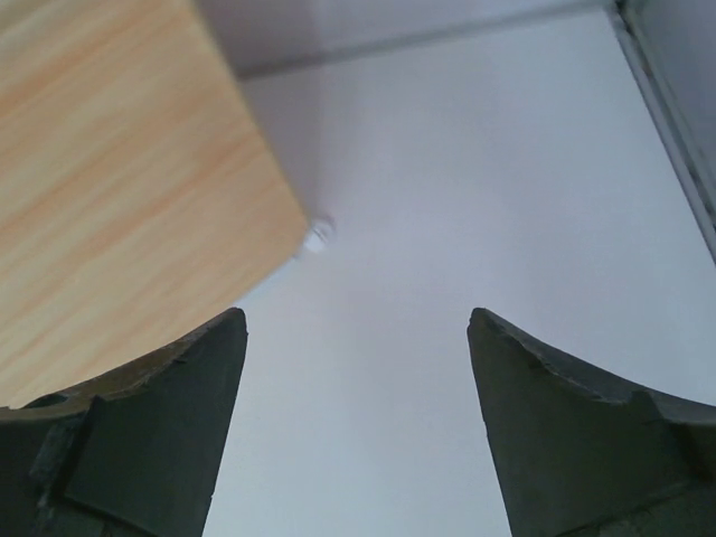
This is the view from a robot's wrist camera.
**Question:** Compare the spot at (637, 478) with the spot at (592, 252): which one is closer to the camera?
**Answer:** the spot at (637, 478)

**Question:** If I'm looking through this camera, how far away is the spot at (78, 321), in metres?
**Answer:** 0.320 m

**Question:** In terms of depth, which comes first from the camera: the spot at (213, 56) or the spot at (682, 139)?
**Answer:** the spot at (213, 56)

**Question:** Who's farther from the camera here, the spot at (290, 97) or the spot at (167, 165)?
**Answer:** the spot at (290, 97)

